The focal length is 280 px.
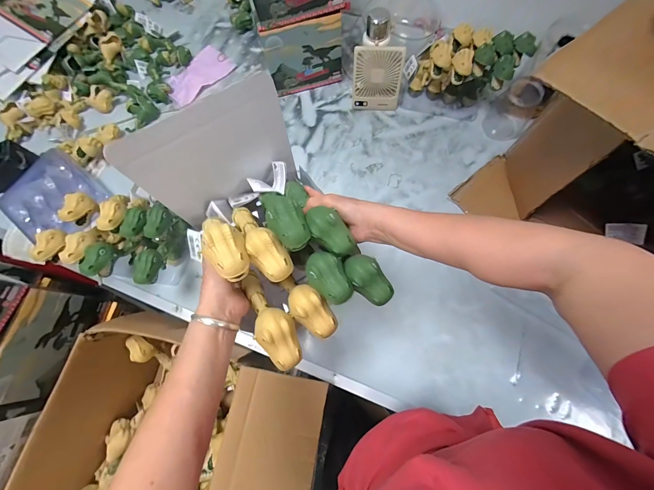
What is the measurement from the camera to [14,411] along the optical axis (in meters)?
0.56

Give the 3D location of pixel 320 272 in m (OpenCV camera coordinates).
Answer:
(-0.008, 0.034, 0.340)

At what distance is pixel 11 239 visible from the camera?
0.78 m

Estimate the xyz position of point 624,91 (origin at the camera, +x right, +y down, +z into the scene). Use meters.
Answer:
(0.403, -0.207, 0.376)

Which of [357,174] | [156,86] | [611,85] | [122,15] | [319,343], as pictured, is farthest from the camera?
[122,15]

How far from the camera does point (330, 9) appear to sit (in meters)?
0.68

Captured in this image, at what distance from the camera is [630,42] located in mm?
373

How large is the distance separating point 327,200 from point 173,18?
1.14 meters

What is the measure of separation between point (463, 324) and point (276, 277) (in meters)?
0.49

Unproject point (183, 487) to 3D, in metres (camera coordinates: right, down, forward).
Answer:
(-0.116, 0.197, 0.226)

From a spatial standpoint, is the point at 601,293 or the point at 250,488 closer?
the point at 601,293

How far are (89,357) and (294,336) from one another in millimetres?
564

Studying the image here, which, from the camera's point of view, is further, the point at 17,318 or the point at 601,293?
the point at 17,318

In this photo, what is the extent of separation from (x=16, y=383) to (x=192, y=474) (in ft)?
1.91

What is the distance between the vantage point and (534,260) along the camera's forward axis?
0.810 ft

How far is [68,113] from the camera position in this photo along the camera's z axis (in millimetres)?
843

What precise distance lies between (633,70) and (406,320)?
0.54 m

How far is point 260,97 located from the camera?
1.153 feet

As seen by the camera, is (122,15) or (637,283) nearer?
(637,283)

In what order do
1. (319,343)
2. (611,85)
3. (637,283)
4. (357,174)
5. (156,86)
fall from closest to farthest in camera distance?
(637,283), (611,85), (319,343), (357,174), (156,86)

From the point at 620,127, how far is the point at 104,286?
1.04 m

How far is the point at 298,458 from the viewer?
51.9 centimetres

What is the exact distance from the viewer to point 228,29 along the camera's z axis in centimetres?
98.1
